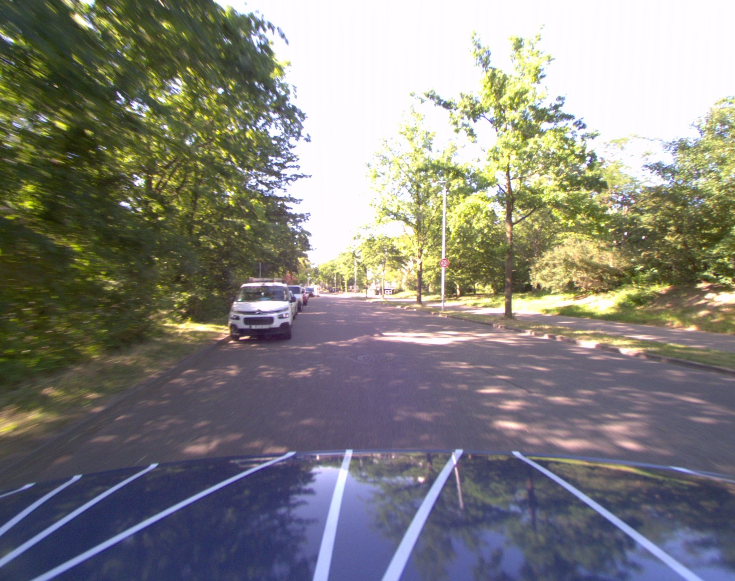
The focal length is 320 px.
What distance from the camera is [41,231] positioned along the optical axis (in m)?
5.12

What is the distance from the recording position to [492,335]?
521 inches

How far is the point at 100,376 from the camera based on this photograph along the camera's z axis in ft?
17.3

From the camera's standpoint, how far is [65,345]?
16.6 ft

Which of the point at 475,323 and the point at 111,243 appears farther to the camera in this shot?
the point at 475,323

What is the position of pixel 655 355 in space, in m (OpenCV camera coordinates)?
(7.55, 1.72, 9.06)

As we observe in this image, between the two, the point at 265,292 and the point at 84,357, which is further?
the point at 265,292

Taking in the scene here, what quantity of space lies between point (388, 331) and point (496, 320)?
24.3ft

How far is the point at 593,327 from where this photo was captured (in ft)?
50.1

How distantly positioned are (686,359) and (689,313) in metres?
7.59

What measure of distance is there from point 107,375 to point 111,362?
3.98 feet

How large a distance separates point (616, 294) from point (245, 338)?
66.6ft

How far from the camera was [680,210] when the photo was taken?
49.2 feet

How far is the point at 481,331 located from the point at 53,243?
14491 millimetres

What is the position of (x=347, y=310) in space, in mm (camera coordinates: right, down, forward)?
(-1572, 1417, 23432)

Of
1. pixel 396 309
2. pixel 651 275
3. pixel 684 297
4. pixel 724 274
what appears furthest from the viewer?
pixel 396 309

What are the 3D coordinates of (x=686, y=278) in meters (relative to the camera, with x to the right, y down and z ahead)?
(15.91, -0.63, 17.27)

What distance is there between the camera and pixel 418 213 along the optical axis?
80.0ft

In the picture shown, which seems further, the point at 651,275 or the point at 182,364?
the point at 651,275

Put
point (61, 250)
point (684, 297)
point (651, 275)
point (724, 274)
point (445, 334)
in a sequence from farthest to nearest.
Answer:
point (651, 275) → point (684, 297) → point (724, 274) → point (445, 334) → point (61, 250)

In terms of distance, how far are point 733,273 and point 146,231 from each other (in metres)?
21.1

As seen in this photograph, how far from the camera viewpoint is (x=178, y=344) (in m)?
8.39

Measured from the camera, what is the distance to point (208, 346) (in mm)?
8765
